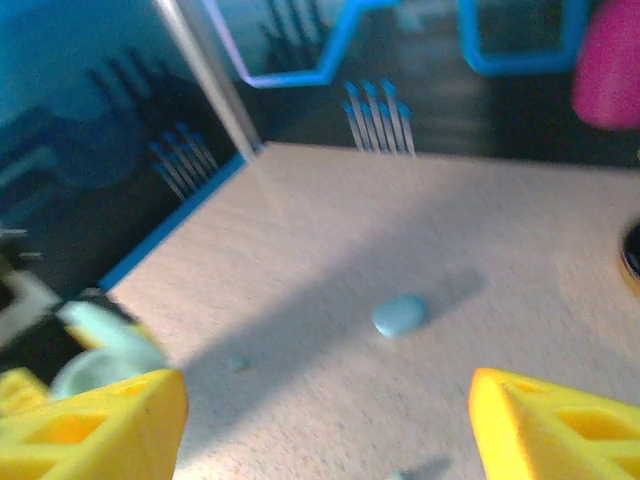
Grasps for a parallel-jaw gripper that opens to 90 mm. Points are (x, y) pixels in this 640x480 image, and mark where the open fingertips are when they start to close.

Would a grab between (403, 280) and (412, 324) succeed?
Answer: No

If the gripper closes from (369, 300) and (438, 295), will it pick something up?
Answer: No

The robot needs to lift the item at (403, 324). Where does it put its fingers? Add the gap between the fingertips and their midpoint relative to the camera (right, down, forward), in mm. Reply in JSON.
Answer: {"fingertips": [[367, 322], [439, 318]], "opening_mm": 82, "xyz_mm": [93, 88, 449]}

